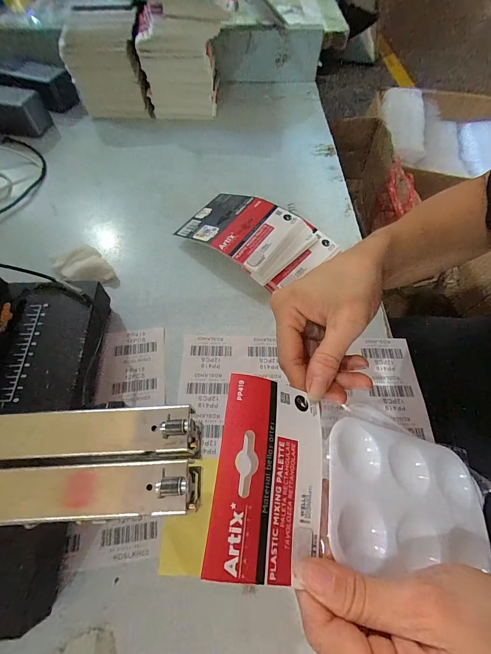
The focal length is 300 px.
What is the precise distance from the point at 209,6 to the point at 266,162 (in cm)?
23.2

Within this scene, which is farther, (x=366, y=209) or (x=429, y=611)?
(x=366, y=209)

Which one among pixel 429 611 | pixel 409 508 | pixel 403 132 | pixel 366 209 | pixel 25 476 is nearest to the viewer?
pixel 429 611

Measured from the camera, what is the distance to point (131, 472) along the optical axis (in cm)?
16.7

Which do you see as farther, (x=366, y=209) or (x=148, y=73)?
(x=366, y=209)

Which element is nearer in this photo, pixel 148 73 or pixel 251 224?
pixel 251 224

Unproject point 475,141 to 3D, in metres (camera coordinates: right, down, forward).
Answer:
(0.762, -0.617, 0.993)

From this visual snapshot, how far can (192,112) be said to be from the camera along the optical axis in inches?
20.08

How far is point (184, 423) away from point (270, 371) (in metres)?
0.154

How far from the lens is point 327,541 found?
171 mm

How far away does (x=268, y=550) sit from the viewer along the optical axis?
15.7 centimetres

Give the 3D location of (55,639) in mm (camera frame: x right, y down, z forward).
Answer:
(-132, 215, 219)

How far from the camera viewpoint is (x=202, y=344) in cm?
32.4

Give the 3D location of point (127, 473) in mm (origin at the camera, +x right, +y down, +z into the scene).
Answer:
(-64, 78, 167)

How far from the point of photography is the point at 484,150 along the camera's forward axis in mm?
995

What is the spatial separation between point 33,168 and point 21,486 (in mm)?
482

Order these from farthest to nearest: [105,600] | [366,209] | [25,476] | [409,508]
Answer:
[366,209]
[105,600]
[409,508]
[25,476]

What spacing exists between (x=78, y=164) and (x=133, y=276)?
25.2 centimetres

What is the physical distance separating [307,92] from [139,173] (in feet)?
1.248

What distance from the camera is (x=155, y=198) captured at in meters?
0.430

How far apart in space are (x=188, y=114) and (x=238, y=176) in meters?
0.169

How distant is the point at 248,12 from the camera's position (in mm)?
517

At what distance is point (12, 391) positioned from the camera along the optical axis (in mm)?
250
